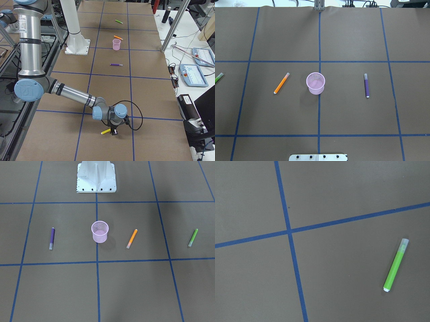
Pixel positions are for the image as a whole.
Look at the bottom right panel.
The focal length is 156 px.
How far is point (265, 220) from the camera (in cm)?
38.4
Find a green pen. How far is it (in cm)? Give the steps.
Position in the image: (395, 265)
Endpoints: (385, 291), (405, 238)
Apparent size = sqrt((405 - 385)^2 + (291 - 238)^2) = 57 px
Real size ≈ 13.5 cm
Depth = focal length * real size / apparent size = 156 * 13.5 / 57 = 36.9 cm
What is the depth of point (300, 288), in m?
0.37
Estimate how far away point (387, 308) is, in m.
0.37
